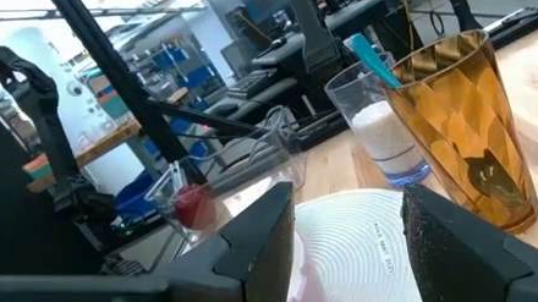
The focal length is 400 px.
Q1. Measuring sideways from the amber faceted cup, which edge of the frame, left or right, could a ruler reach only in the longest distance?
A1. left

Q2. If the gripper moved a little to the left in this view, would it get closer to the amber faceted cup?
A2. no

